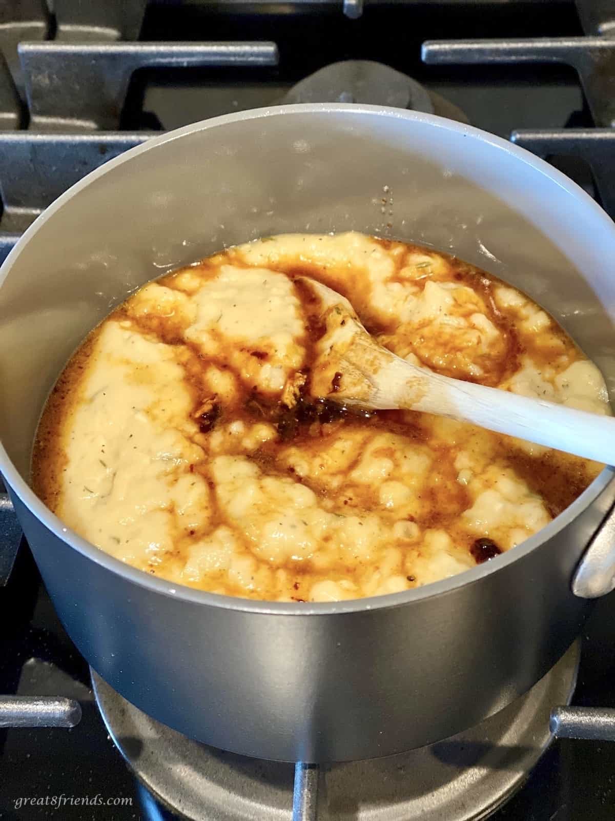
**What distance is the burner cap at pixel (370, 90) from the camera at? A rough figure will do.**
54 cm

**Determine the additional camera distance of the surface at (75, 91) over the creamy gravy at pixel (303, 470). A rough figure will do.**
9 cm

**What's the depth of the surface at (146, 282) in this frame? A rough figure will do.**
52 cm

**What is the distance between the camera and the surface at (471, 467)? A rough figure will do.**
45 cm

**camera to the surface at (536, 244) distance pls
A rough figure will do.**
49 cm

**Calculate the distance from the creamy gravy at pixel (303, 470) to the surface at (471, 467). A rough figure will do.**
6 cm

